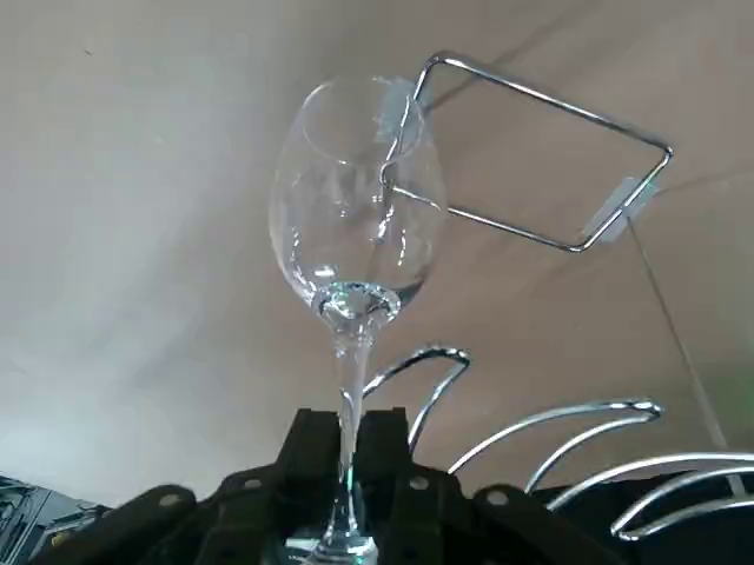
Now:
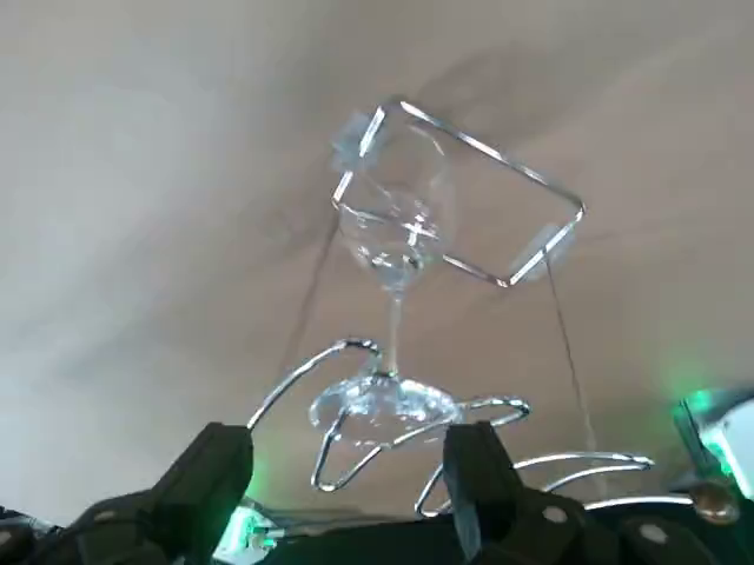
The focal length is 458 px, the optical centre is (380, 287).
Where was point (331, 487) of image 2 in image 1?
hidden
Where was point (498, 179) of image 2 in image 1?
[565, 131]
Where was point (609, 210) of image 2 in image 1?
[702, 150]
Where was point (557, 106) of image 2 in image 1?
[634, 33]
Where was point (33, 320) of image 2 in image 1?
[100, 335]
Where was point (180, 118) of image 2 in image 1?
[209, 112]
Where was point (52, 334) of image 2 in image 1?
[119, 346]
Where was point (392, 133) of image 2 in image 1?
[438, 95]
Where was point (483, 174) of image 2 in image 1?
[546, 128]
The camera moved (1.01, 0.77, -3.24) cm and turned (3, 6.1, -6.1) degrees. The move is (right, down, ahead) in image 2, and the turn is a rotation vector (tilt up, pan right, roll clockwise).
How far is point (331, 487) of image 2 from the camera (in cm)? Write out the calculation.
Match in image 1: hidden, so can't triangulate
Estimated depth: about 88.0 cm
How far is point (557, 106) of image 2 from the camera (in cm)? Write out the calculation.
Match in image 1: (634, 33)
Lens distortion: small
Without the rotation = (634, 33) rotated by (-3, -6.1, 6.1) degrees = (590, 99)
Shift in x = 590 - 557 = 33 px
Pixels from centre = 590 - 380 = 210 px
Depth = (focal length * move right - pixels from centre * move ahead) / shift = (458 * 1.01 - 210 * (-3.24)) / 33 = (462.58 - (-680.4)) / 33 = 1142.98 / 33 = 34.6 cm
